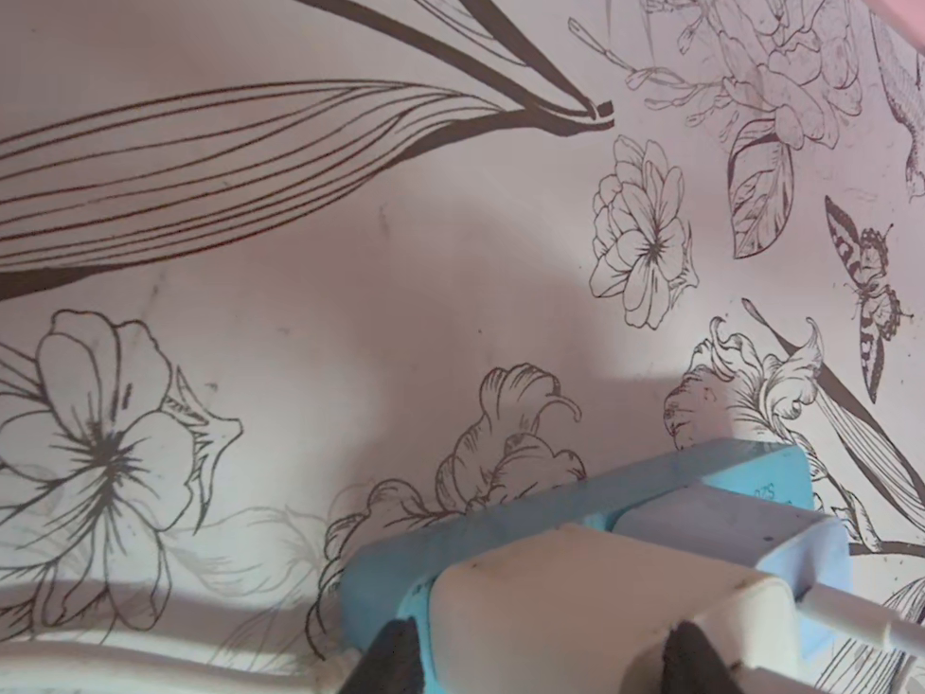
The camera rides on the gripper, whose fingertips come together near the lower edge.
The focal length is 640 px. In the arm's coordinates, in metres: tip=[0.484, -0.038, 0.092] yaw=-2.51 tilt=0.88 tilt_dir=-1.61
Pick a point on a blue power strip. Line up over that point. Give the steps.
Blue power strip: pixel (386, 582)
Where the gripper would land: (388, 583)
Gap right in the image: about 0.000 m
Gap up in the image: about 0.000 m
Image right, in the arm's axes = (cos(yaw), sin(yaw)) = (cos(-2.51), sin(-2.51)) = (-0.807, -0.590)
Image up, in the arm's axes = (-sin(yaw), cos(yaw)) = (0.590, -0.807)
Move = gap right * image right + gap up * image up = 0.000 * (-0.807, -0.590) + 0.000 * (0.590, -0.807) = (0.000, 0.000) m
Goal = tip + move = (0.484, -0.038) + (0.000, 0.000) = (0.484, -0.038) m
Distance to move = sqrt(0.000^2 + 0.000^2) = 0.000 m
Already lined up (within 0.02 m)? 0.000 < 0.02, so yes
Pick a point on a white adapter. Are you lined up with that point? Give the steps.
White adapter: pixel (557, 613)
Where the gripper would land: (388, 583)
Gap right in the image: about 0.010 m
Gap up in the image: about 0.002 m
Image right, in the arm's axes = (cos(yaw), sin(yaw)) = (cos(-2.51), sin(-2.51)) = (-0.807, -0.590)
Image up, in the arm's axes = (-sin(yaw), cos(yaw)) = (0.590, -0.807)
Move = gap right * image right + gap up * image up = 0.010 * (-0.807, -0.590) + 0.002 * (0.590, -0.807) = (-0.007, -0.008) m
Goal = tip + move = (0.484, -0.038) + (-0.007, -0.008) = (0.477, -0.046) m
Distance to move = sqrt((-0.007)^2 + (-0.008)^2) = 0.011 m
Lined up (within 0.02 m)? 0.011 < 0.02, so yes
